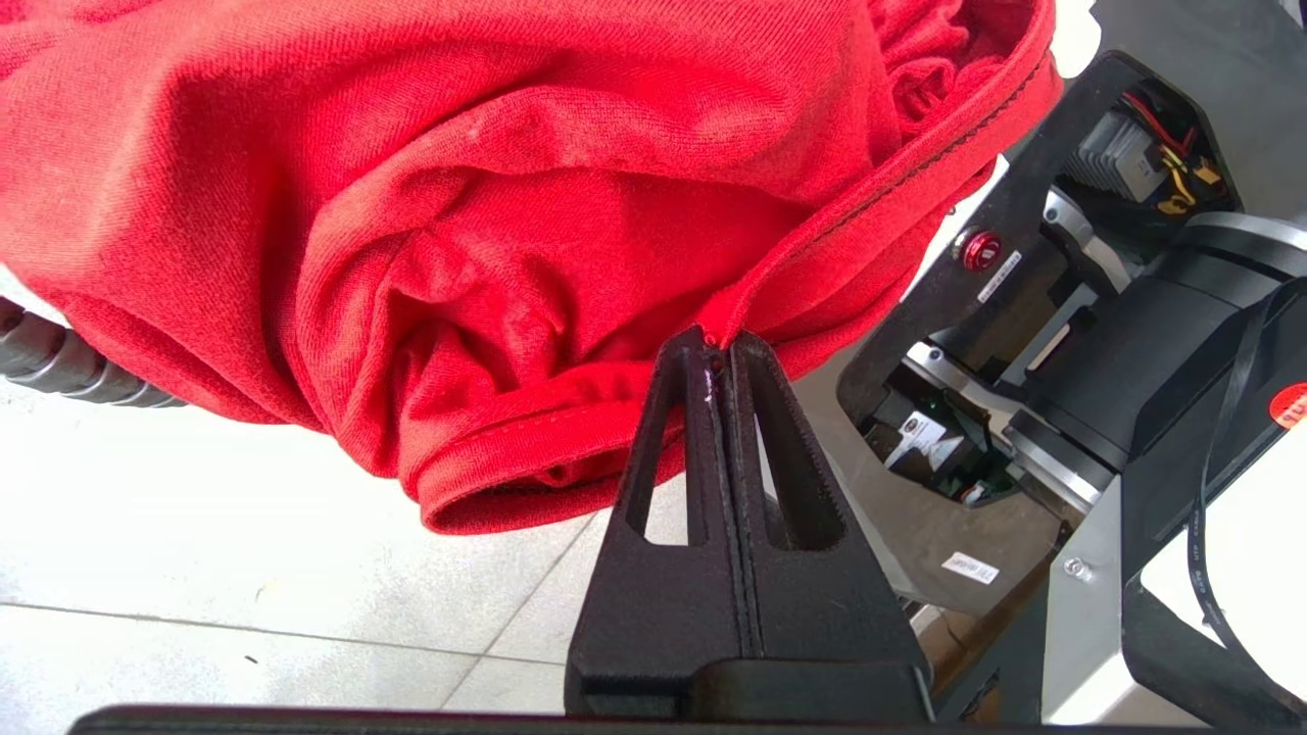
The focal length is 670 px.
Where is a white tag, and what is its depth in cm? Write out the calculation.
Pixel: (1014, 258)
Opposite edges: (979, 300), (1020, 252)
Span in the image = √((1020 - 979)² + (300 - 252)²) = 63 px
Actual span ≈ 4.1 cm
Depth = focal length · actual span / span in the image = 670 · 4.1 / 63 = 43.6 cm
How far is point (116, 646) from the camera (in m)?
0.607
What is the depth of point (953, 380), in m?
0.546
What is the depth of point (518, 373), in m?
0.135
